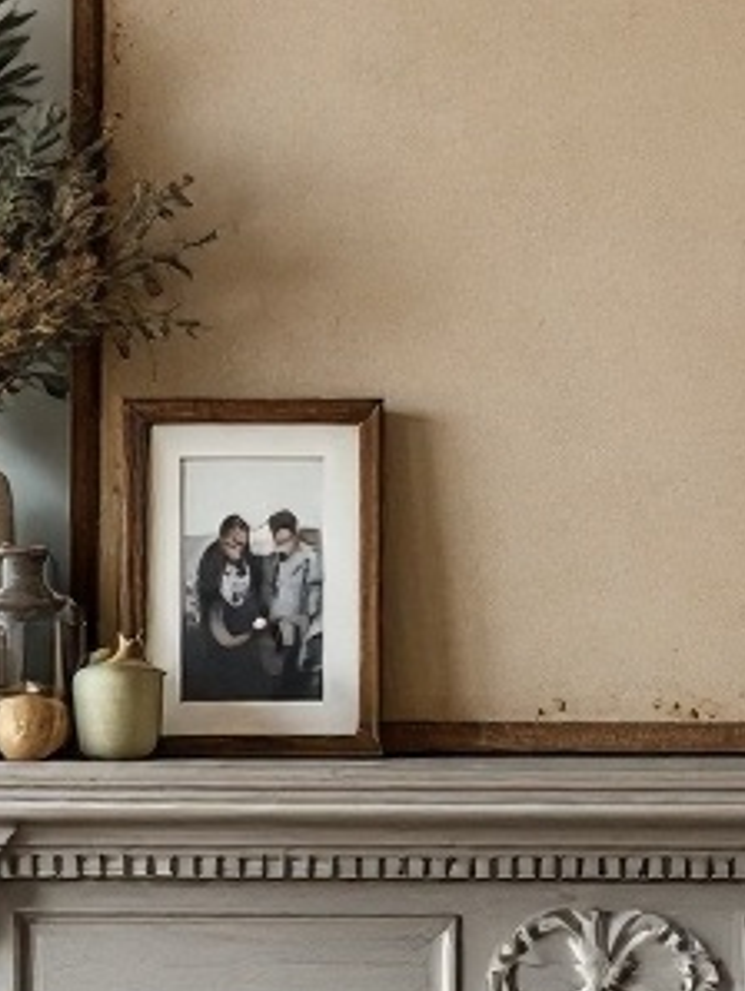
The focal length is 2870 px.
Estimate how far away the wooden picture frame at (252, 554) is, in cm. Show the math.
Edges: (252, 402), (252, 748)
True size ≈ 35.5 cm
Apparent size = 748 - 402 = 346 px
Depth = focal length · true size / apparent size = 2870 · 35.5 / 346 = 294.5 cm
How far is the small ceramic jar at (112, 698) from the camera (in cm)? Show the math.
Edges: (123, 634), (123, 762)
True size ≈ 12.4 cm
Apparent size = 762 - 634 = 128 px
Depth = focal length · true size / apparent size = 2870 · 12.4 / 128 = 278.0 cm
